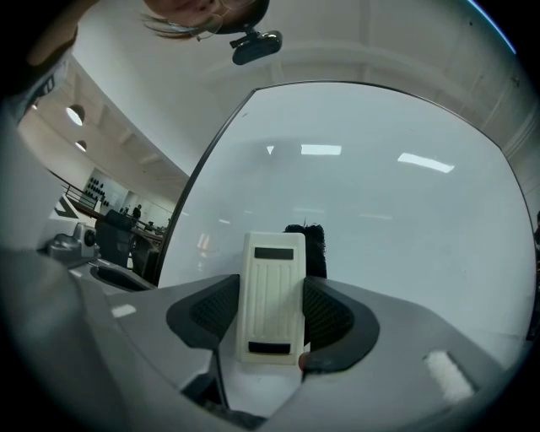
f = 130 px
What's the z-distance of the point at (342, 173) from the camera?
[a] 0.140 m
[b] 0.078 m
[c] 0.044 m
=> [a] 0.140 m
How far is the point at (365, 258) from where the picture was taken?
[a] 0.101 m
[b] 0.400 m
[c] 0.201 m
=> [a] 0.101 m
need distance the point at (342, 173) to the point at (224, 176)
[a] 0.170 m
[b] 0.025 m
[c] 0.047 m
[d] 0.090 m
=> [a] 0.170 m
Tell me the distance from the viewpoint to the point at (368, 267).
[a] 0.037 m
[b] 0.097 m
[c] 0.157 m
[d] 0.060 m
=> [b] 0.097 m
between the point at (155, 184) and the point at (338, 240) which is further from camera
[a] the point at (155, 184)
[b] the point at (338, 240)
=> [a] the point at (155, 184)
